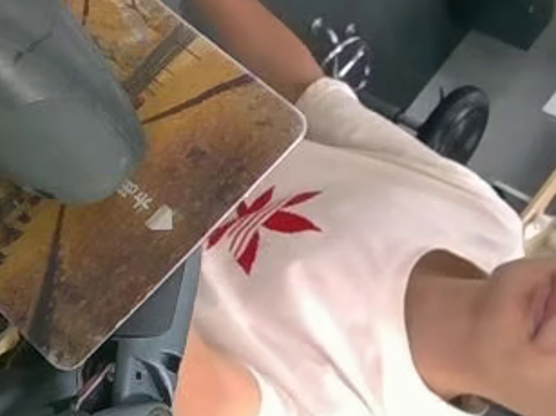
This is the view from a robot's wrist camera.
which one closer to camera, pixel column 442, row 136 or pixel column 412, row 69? Pixel column 442, row 136
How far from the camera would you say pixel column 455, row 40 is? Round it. 2.8 m
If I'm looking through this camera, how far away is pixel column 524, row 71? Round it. 2.6 m
